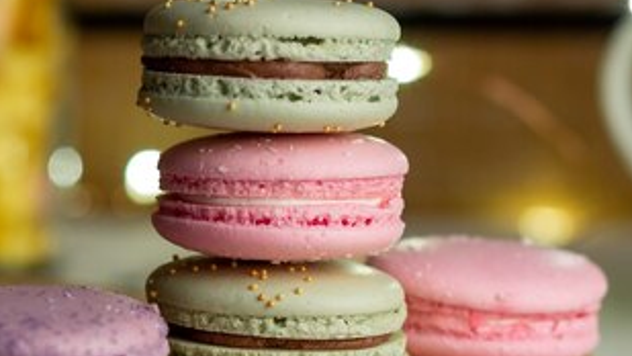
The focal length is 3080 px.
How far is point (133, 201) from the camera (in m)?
0.897
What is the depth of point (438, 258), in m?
0.618
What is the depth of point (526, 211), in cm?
88.8
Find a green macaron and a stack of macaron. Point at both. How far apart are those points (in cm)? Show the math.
Green macaron: at (281, 328), depth ≈ 56.6 cm
Stack of macaron: at (275, 195), depth ≈ 56.7 cm
Gap across the image ≈ 2.4 cm
Depth gap = 56.7 - 56.6 = 0.1 cm
Straight-line distance = sqrt(gap across the image^2 + depth gap^2) = sqrt(2.4^2 + 0.1^2) = 2.4 cm
